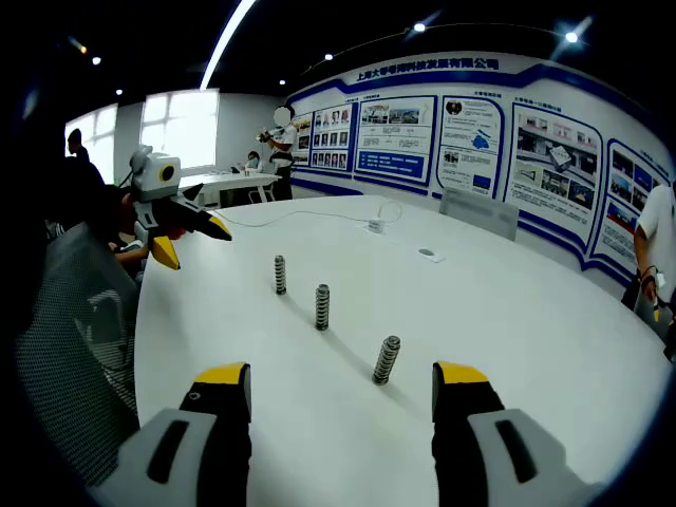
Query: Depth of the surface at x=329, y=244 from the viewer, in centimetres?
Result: 50.6
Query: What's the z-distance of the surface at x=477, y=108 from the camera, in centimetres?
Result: 144.0
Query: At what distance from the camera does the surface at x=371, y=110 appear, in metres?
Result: 2.406
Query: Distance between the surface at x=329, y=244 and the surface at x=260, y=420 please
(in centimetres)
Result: 40.4
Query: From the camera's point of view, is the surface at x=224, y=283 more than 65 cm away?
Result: No
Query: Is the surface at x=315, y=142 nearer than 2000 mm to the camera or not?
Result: No
